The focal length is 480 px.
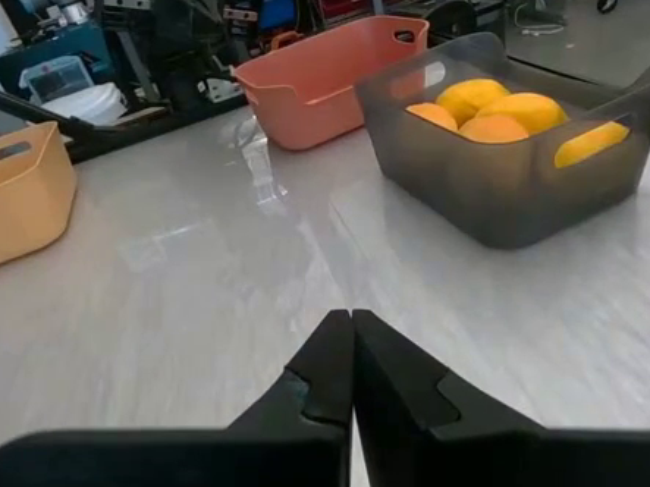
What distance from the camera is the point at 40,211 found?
45.3cm

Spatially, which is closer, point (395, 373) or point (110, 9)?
point (395, 373)

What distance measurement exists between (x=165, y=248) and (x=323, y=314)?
18.6 cm

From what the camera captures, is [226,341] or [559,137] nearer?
[559,137]

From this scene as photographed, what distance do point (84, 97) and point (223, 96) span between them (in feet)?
6.22

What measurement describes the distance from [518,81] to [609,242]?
177 millimetres

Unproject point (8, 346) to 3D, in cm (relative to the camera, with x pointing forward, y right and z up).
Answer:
(35.3, -24.4, -8.0)

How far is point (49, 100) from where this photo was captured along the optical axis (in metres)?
2.31

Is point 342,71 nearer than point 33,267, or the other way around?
point 33,267

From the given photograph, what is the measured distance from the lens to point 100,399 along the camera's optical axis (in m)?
0.29

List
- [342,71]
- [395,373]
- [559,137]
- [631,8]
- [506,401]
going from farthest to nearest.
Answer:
[631,8]
[342,71]
[559,137]
[506,401]
[395,373]

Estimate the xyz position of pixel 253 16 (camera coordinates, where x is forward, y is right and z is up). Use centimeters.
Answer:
(55.1, -8.4, 26.4)

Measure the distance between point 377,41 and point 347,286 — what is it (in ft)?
1.33

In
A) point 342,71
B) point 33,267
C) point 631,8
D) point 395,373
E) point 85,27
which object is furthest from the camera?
point 631,8

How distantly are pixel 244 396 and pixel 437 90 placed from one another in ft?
1.03

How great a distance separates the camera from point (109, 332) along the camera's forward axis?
33.9 centimetres

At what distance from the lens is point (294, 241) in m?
0.38

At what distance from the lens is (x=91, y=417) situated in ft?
0.91

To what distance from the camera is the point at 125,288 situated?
1.250 feet

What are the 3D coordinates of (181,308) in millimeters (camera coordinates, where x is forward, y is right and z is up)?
(342, -105, -48)

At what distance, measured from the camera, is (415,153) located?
344 millimetres

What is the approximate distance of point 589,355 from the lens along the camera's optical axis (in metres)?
0.24

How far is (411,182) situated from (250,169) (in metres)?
0.20
